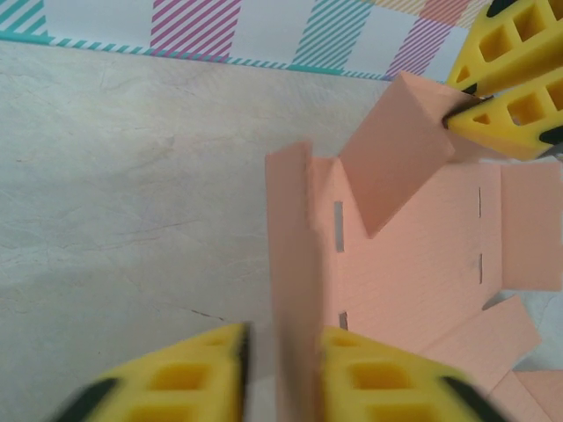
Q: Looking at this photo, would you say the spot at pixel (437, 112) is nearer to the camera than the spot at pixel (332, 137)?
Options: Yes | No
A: Yes
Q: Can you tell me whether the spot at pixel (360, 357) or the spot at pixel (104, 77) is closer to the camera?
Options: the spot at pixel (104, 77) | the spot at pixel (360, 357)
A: the spot at pixel (360, 357)
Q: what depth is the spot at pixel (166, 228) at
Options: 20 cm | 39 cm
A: 20 cm
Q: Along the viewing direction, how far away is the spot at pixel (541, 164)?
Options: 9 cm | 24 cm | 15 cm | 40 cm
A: 24 cm
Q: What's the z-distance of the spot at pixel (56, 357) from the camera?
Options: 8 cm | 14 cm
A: 14 cm
